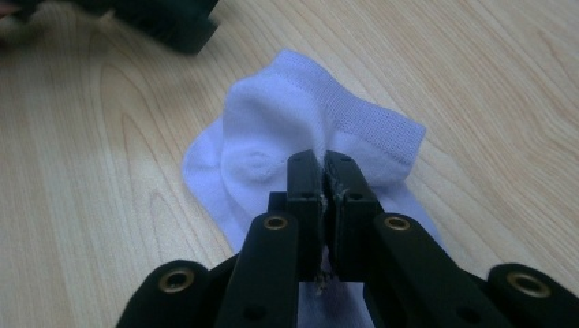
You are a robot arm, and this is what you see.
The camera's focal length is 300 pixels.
In this picture, how far from the camera is pixel (66, 62)?
6.8 in
Guess how far the white sock at (301, 137) is from the lens.
3.9 in
Of pixel (344, 82) and pixel (437, 182), which lies nearer to the camera?
pixel (437, 182)
